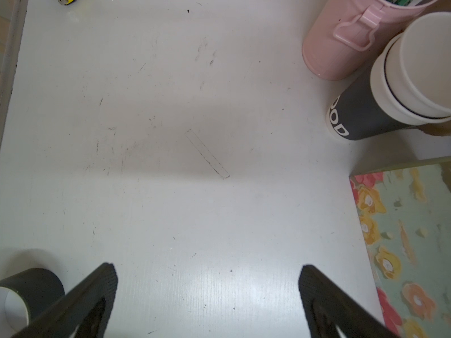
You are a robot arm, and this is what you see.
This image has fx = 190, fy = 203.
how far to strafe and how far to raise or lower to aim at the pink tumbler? To line the gripper up with the pink tumbler, it should move 166 mm to the right and 126 mm up.
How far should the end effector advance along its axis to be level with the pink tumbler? Looking down the gripper's axis, the fingertips are behind the pink tumbler by 193 mm.
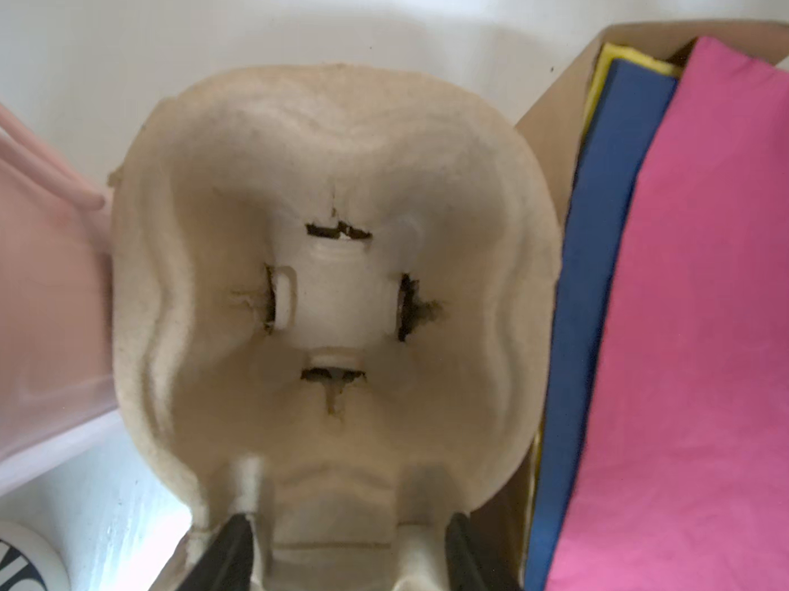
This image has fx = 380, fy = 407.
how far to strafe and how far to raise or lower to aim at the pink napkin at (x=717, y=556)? To line the gripper up with the pink napkin, it should move 105 mm to the right and 14 mm down.
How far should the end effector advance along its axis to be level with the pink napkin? Looking down the gripper's axis, the fingertips are behind the pink napkin by 6 mm.
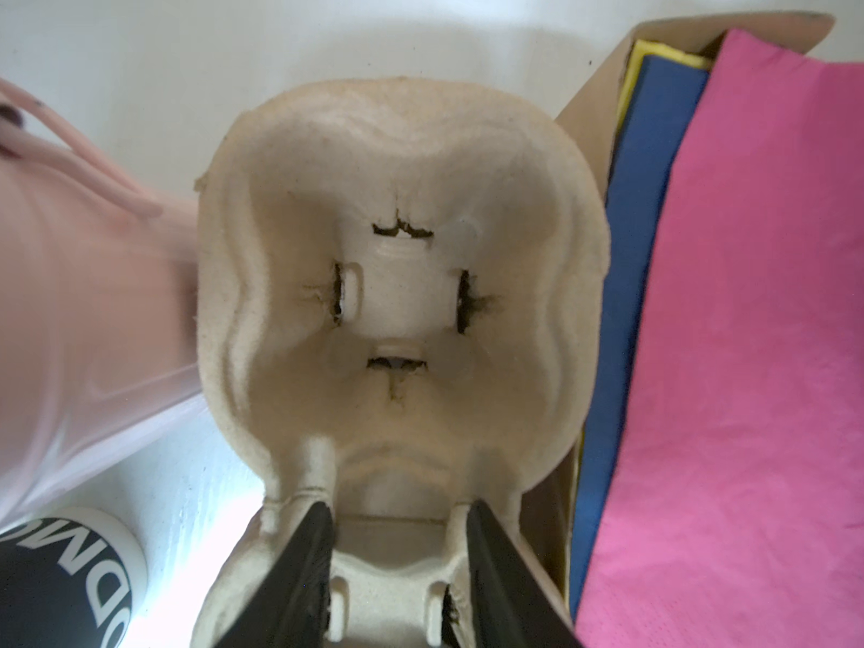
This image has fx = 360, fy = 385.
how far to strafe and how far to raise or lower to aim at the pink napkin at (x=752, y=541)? To line the gripper up with the pink napkin, it should move 106 mm to the right and 14 mm down.
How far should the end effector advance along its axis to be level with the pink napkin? Looking down the gripper's axis, the fingertips are behind the pink napkin by 7 mm.
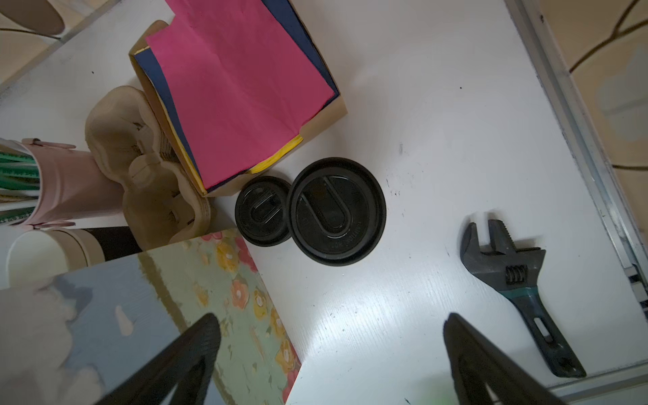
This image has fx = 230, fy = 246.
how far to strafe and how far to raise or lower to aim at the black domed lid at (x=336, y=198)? To line the gripper up with the black domed lid at (x=336, y=198), it should move 5 mm to the right and 3 mm up.
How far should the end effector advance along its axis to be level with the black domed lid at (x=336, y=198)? Looking down the gripper's axis, the fingertips are behind the black domed lid at (x=336, y=198) by 107 mm.
